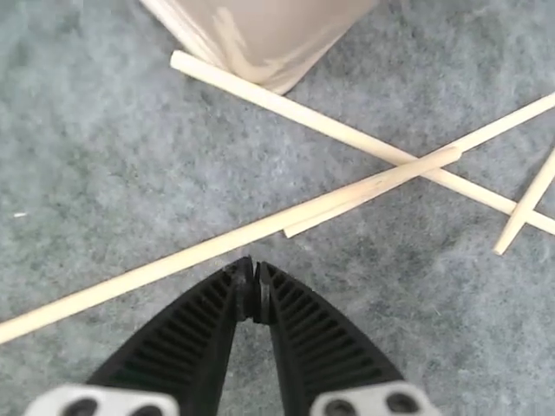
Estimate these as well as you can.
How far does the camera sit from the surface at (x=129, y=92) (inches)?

about 5.0in

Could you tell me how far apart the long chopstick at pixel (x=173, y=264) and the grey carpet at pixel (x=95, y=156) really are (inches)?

about 1.7in

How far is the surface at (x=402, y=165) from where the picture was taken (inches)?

about 6.0in

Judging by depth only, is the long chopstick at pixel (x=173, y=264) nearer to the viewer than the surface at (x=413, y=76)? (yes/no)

yes

